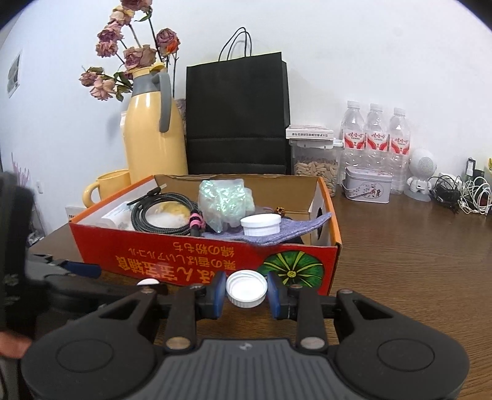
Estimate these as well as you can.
Teleop here, how wide is the crinkled plastic bag @ column 224, row 202 so I can set the jaws? Use centimeters. Just the number.
6.1
which of the white cap @ column 246, row 286 and the cardboard box @ column 178, row 260 does the camera see from farther away
cardboard box
what depth is the crinkled plastic bag @ column 224, row 202 at
Use centimeters. Just the number.
23.9
